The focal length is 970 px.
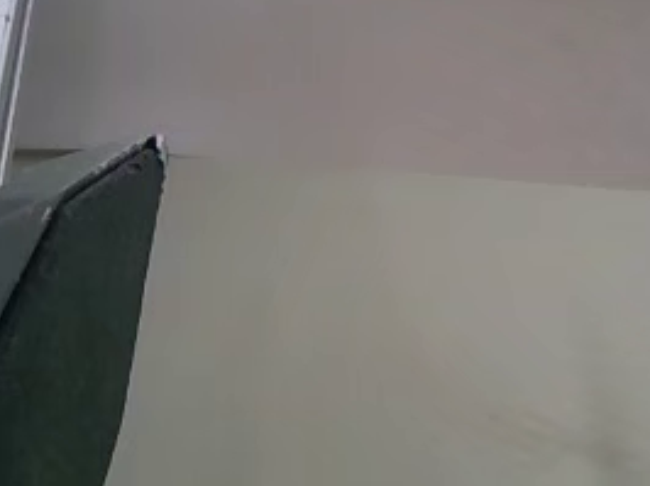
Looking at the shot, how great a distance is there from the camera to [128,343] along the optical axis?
93 millimetres

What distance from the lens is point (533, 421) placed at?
0.711 feet

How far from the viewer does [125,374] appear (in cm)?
9.2

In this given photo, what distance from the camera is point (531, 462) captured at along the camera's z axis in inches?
8.26

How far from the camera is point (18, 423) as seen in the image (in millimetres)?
69

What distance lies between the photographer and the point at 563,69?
324 mm

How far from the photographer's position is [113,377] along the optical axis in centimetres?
8.9

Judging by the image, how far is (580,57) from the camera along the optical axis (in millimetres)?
330

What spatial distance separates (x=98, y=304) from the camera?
0.085m
